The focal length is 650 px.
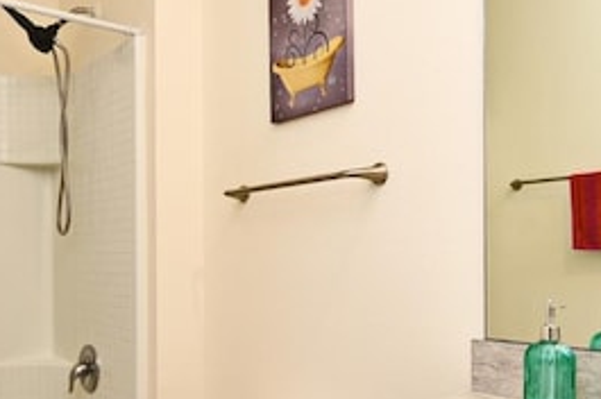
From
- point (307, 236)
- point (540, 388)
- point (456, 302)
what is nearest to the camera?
point (540, 388)

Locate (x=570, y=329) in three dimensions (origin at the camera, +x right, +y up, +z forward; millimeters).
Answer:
(453, -224, 1101)

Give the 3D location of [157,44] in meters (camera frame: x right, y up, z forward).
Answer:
(-0.41, 0.44, 1.92)

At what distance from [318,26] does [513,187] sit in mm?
636

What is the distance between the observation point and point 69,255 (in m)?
2.27

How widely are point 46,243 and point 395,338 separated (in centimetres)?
155

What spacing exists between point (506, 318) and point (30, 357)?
1792 millimetres

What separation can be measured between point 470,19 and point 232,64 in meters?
0.78

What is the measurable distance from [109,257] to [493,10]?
51.6 inches

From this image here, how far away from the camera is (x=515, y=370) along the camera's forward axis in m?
1.13

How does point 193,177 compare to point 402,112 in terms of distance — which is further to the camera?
point 193,177

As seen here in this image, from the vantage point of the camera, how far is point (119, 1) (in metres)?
2.15

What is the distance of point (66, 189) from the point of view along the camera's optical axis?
2279 millimetres

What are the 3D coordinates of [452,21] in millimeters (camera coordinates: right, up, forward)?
(288, 333, 1302)

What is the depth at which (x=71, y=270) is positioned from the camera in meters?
2.25

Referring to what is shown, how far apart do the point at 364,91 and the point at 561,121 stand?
0.45 m

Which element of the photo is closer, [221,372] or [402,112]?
[402,112]

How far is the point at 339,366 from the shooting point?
1.47 metres

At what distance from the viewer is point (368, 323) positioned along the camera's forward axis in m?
1.41

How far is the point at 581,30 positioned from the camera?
1.16m

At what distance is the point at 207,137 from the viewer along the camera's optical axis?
194 centimetres

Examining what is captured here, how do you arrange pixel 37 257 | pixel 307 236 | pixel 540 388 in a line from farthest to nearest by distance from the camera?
pixel 37 257 > pixel 307 236 > pixel 540 388

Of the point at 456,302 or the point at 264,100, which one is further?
the point at 264,100
